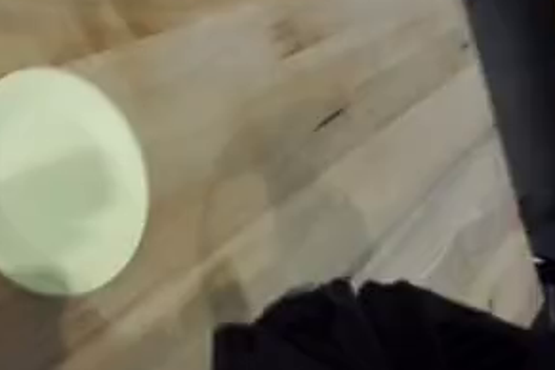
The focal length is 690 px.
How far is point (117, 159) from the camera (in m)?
0.38
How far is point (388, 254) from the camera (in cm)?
59.7
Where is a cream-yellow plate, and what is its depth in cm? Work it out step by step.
Pixel: (52, 170)
Edges: (51, 69), (51, 294)
Size in the image = 294 - 69 = 225 px
Actual size ≈ 11.5 cm
Distance from the camera = focal length · actual size / size in the image = 690 · 11.5 / 225 = 35.3 cm
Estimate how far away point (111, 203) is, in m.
0.38
